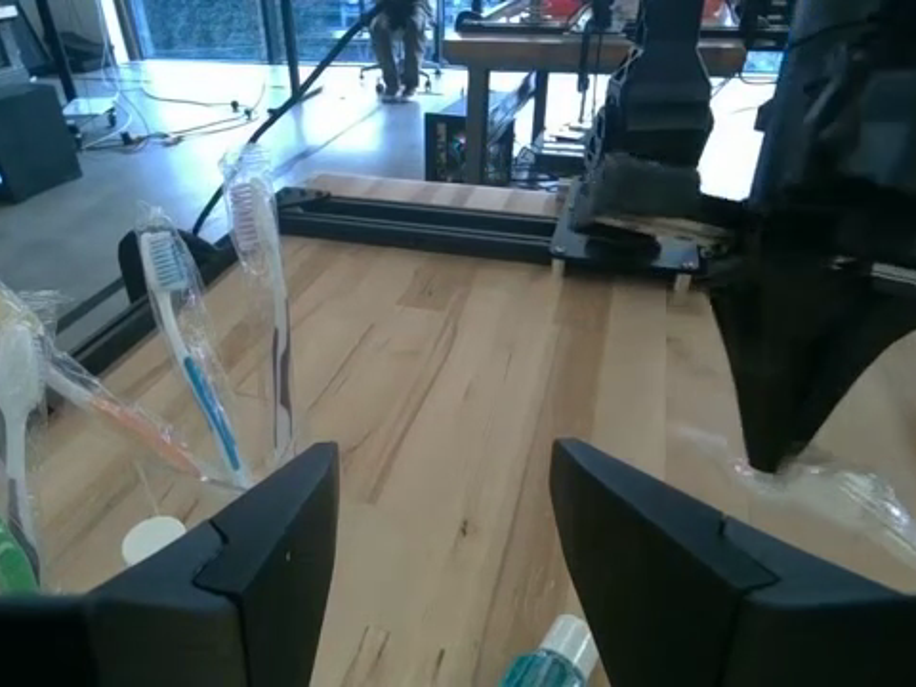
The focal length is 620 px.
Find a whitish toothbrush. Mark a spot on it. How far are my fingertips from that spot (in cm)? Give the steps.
Where the fingertips would meet: pixel (452, 457), depth: about 11.0 cm
Whitish toothbrush: pixel (20, 359), depth: about 21.7 cm
Forward = object depth - fingertip depth = 21.7 - 11.0 = 10.7 cm
Right of the fingertips: about -14.3 cm
Down from the fingertips: about -1.5 cm
Straight-line distance = sqrt(forward^2 + right^2 + down^2) = sqrt(10.7^2 + (-14.3)^2 + (-1.5)^2) = 17.9 cm
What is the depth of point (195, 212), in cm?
295.3
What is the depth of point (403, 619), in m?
0.296
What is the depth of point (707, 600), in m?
0.063
